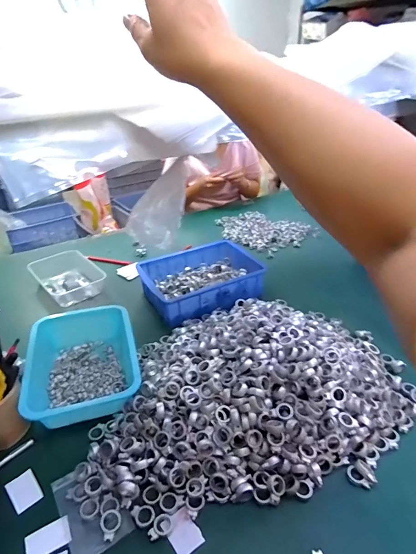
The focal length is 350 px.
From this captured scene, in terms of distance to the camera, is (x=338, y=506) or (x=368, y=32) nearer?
(x=338, y=506)

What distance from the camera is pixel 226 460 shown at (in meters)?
0.50

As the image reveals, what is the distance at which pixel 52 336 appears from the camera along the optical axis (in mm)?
743

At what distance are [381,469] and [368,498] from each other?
0.05 meters

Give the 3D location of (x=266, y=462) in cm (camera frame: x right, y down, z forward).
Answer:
(8.5, 27.0, 50.3)

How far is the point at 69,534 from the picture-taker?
45.5 cm

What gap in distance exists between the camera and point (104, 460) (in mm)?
517

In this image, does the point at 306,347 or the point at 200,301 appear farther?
the point at 200,301

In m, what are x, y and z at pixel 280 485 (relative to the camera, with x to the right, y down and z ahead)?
(0.102, 0.292, 0.483)

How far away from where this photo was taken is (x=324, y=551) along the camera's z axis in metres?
0.43

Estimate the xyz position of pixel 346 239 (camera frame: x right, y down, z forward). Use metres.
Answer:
(0.099, -0.027, 0.252)

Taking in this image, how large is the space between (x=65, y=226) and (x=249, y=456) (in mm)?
2523

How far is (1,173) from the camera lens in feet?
1.13

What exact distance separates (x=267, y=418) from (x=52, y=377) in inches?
16.56

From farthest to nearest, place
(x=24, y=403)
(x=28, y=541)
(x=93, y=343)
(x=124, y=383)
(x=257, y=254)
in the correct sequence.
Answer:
(x=257, y=254) > (x=93, y=343) > (x=124, y=383) > (x=24, y=403) > (x=28, y=541)

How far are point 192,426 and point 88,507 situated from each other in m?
0.18

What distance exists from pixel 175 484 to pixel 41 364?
0.36 metres

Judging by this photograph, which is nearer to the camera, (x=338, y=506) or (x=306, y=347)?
(x=338, y=506)

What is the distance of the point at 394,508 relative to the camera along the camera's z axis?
1.558ft

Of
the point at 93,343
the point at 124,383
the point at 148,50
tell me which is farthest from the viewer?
the point at 93,343

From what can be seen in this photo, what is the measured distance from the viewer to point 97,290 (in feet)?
3.12

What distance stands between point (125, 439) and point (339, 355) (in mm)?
389

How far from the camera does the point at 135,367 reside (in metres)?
0.62
